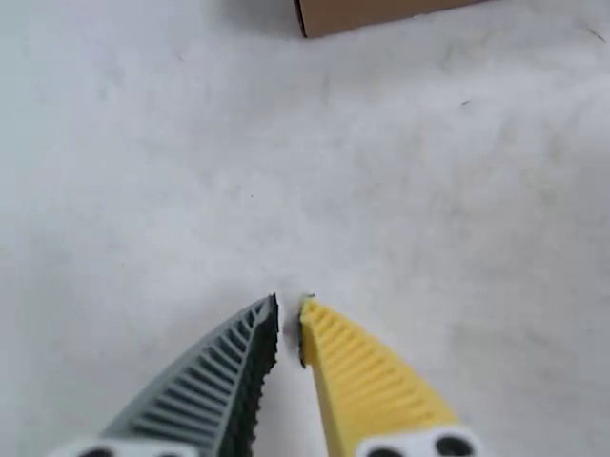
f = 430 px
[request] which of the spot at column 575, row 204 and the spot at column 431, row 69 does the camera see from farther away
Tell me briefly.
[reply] The spot at column 431, row 69, by depth.
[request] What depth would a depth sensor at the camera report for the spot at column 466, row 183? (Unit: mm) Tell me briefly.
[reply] Around 160mm.
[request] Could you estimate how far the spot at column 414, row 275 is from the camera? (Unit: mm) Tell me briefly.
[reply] Approximately 152mm.
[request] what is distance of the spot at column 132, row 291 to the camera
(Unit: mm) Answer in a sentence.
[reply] I'd say 162mm.
